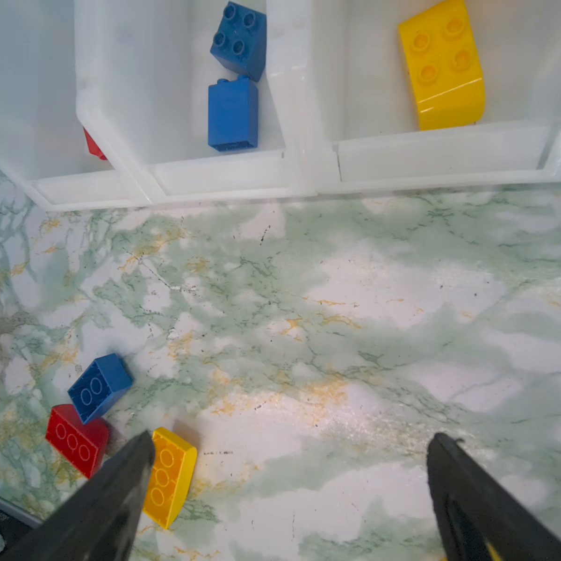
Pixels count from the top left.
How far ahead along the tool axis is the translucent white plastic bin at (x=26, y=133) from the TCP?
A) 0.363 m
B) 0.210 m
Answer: B
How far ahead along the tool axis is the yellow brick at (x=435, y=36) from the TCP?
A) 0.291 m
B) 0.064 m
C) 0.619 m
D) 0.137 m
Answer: D
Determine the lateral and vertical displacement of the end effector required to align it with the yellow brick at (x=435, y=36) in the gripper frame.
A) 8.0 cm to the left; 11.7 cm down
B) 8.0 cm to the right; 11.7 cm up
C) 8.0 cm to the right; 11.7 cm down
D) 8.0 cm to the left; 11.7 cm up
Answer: B
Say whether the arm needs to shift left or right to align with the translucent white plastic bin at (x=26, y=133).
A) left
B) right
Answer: A
